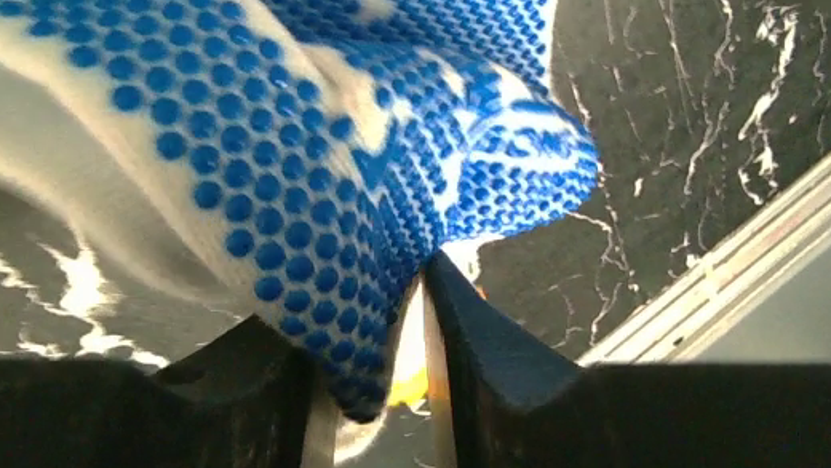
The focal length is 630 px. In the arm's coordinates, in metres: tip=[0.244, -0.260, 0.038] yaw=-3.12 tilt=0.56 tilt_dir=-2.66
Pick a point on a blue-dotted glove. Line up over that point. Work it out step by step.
Blue-dotted glove: pixel (288, 160)
Spot straight below the gripper: (336, 198)
Error right in the image ~ -0.031 m
Error up in the image ~ 0.057 m
Image right, in the arm's axes = (cos(yaw), sin(yaw)) = (cos(-3.12), sin(-3.12)) = (-1.000, -0.022)
Image up, in the arm's axes = (-sin(yaw), cos(yaw)) = (0.022, -1.000)
Move = error right * image right + error up * image up = -0.031 * (-1.000, -0.022) + 0.057 * (0.022, -1.000) = (0.032, -0.056) m
Target = tip + move = (0.244, -0.260) + (0.032, -0.056) = (0.276, -0.316) m
Distance to move = sqrt(0.032**2 + (-0.056)**2) = 0.064 m
Lined up to begin with (within 0.02 m)? 0.064 >= 0.02, so no
